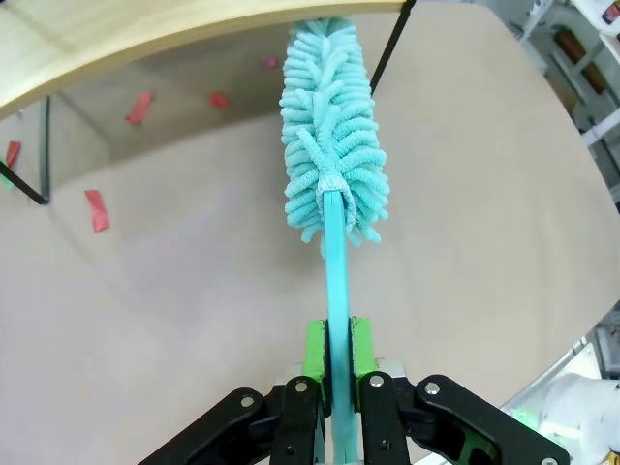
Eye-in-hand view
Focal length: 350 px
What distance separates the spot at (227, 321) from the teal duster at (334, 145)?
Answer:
210mm
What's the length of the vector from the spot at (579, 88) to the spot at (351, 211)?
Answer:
2864mm
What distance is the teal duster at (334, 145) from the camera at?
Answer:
173mm
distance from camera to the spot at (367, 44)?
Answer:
447mm
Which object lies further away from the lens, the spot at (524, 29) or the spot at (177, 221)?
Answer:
the spot at (524, 29)
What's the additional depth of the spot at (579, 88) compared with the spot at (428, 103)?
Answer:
1497mm
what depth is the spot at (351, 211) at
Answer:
176mm
